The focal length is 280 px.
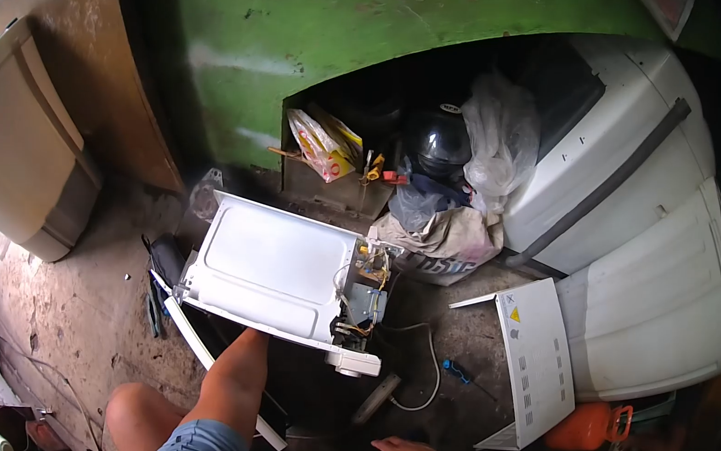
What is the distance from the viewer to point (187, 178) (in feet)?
2.642

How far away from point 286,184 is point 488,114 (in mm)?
611

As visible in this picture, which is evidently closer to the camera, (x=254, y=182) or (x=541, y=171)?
(x=541, y=171)

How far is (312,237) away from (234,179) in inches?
16.68

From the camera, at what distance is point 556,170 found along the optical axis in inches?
22.12

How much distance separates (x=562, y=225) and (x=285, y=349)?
79.4 cm

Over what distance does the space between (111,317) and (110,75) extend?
2.256 ft

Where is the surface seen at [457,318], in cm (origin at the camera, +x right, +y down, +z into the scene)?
(32.4, 30.2, 85.8)

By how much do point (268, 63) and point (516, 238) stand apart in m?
0.818

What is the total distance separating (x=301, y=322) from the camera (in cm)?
52.5

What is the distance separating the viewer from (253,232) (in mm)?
574

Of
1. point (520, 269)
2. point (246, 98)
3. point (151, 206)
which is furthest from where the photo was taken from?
point (520, 269)

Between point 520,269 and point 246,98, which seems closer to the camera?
point 246,98

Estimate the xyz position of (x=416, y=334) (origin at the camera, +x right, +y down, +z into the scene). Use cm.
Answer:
(17.1, 32.3, 78.6)

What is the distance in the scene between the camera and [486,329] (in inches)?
34.32

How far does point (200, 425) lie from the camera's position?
0.717 feet

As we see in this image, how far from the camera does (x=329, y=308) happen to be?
553 millimetres

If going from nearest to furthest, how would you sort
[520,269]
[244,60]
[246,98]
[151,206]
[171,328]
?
[244,60] < [246,98] < [171,328] < [151,206] < [520,269]

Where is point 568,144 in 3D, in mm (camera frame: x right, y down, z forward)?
(508, -197, 529)

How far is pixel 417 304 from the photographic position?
0.848m

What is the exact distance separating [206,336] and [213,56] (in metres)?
0.673

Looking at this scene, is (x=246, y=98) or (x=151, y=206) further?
(x=151, y=206)

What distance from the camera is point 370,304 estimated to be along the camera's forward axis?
1.961ft
